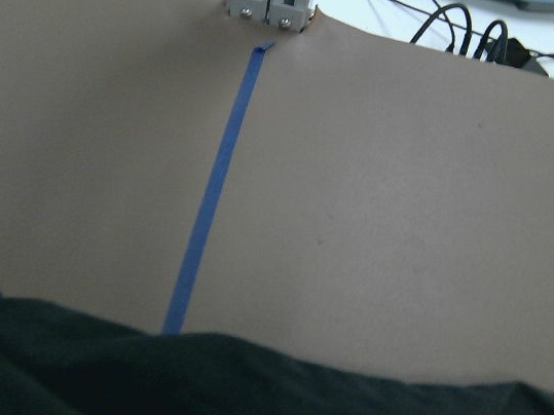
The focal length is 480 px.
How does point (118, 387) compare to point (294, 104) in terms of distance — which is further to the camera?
point (294, 104)

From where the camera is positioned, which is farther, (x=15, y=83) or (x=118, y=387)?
(x=15, y=83)

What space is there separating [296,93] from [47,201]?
18.7cm

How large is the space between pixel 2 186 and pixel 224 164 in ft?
0.439

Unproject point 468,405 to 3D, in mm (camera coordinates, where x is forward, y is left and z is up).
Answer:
(257, -103, -107)

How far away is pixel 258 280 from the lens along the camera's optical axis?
28.4cm

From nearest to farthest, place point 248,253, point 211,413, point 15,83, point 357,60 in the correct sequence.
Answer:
1. point 211,413
2. point 248,253
3. point 15,83
4. point 357,60

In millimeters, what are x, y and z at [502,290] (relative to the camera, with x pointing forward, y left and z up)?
(301, -144, -53)

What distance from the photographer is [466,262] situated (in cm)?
30.7

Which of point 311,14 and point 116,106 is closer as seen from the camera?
point 116,106

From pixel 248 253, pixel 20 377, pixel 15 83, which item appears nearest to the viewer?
pixel 20 377

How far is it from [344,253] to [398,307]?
0.150 feet

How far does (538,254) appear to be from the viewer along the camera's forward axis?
318 millimetres

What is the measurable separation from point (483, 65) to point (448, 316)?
0.238 meters

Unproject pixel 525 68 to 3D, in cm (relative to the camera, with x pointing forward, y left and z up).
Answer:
(55.9, -30.1, 16.9)

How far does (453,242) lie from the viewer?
31.4 centimetres

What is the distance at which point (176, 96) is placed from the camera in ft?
1.128

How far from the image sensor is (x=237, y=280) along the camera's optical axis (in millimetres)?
282

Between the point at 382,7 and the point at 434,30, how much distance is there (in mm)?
72

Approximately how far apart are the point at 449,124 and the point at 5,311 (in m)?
0.320

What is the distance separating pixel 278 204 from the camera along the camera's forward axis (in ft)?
1.019

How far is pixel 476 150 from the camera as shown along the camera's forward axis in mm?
356

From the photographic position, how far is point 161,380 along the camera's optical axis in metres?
0.236
